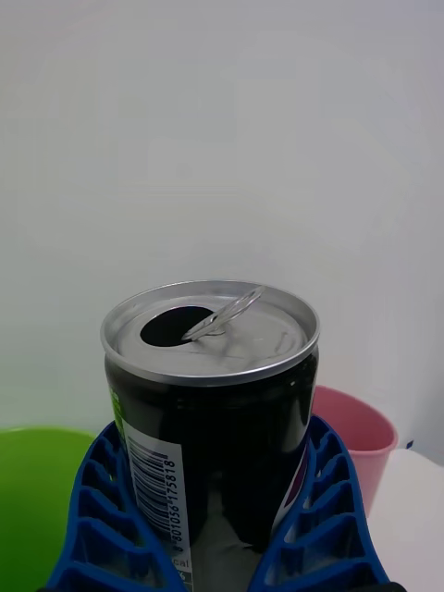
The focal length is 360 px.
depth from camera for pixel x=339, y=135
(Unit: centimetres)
45.6 cm.

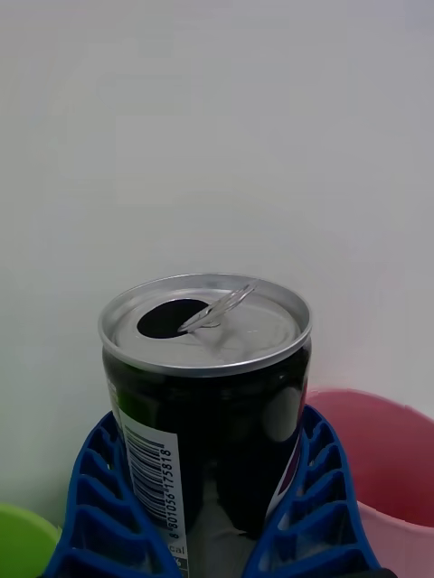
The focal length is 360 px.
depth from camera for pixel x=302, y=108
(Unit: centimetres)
25.8 cm.

